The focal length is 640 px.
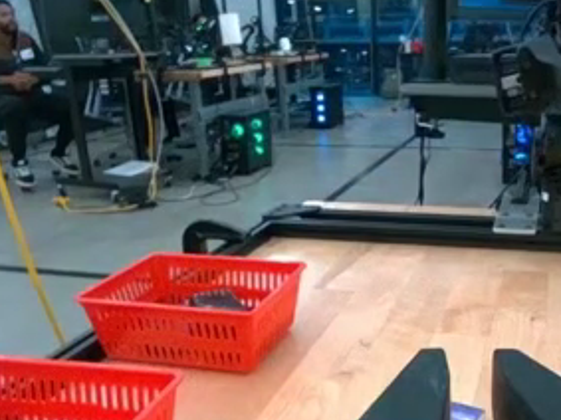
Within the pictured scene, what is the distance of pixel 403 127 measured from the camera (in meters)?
5.086

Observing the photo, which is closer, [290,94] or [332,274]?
[332,274]

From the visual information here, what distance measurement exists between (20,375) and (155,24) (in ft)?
12.957

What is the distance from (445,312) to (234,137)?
417.0cm

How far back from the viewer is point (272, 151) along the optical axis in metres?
5.196

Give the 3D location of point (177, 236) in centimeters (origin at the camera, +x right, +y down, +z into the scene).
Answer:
(-51.6, 14.5, 351.3)

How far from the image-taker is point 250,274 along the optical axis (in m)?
0.581

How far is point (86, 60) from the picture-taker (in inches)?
152.41

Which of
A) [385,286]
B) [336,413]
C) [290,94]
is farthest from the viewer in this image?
[290,94]

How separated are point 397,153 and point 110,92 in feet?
6.560

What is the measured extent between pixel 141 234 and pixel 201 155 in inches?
44.95

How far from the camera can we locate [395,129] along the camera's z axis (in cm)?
503.8

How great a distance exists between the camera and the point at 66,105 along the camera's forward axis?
4443 mm

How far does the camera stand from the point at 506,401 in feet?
0.284

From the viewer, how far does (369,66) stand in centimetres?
519.6

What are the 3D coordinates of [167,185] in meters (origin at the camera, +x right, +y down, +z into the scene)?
(-0.738, -0.160, 4.625)

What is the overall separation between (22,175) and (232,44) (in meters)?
1.728

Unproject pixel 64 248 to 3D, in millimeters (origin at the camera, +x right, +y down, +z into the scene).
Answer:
(-1056, 202, 3477)

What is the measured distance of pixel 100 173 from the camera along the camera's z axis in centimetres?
442.7

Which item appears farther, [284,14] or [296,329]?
[284,14]

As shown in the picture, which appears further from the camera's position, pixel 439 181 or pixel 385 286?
pixel 439 181

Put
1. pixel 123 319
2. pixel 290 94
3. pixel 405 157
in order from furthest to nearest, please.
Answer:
pixel 290 94
pixel 405 157
pixel 123 319

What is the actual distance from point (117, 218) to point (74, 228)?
0.831 ft
